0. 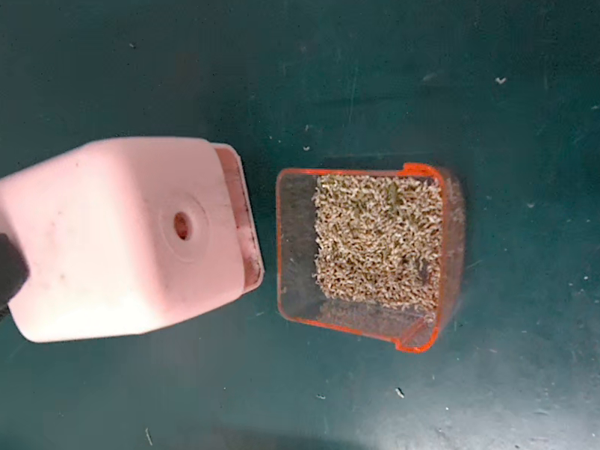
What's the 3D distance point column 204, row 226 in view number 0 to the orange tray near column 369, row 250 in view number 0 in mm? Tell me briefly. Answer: 60 millimetres
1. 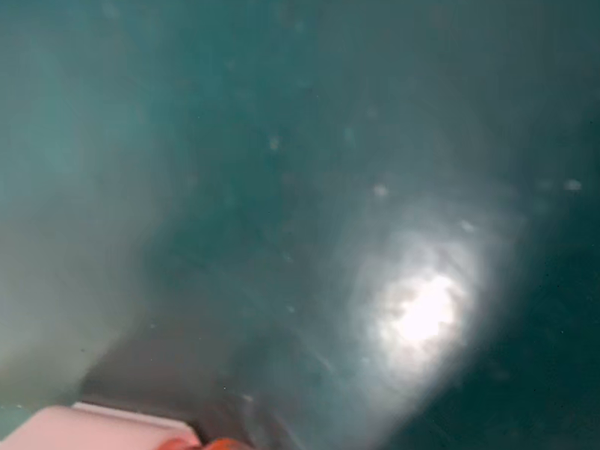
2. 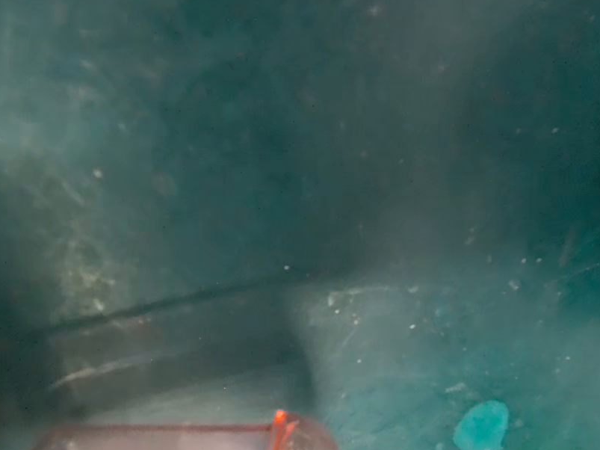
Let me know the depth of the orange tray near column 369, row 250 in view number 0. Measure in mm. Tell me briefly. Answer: Looks like 186 millimetres.
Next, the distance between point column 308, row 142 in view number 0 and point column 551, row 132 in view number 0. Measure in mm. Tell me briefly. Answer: 87 millimetres
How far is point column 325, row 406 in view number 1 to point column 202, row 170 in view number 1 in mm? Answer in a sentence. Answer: My estimate is 42 millimetres.
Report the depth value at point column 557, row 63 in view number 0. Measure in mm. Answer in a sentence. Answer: That's 165 millimetres.
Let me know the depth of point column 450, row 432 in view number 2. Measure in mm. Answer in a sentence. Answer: Point column 450, row 432 in view number 2 sits about 131 millimetres away.
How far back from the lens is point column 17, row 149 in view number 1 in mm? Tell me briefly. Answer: About 98 millimetres from the camera.
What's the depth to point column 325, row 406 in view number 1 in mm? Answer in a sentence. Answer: It's about 86 millimetres away.
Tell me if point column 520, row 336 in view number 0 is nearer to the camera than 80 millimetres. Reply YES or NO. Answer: NO.
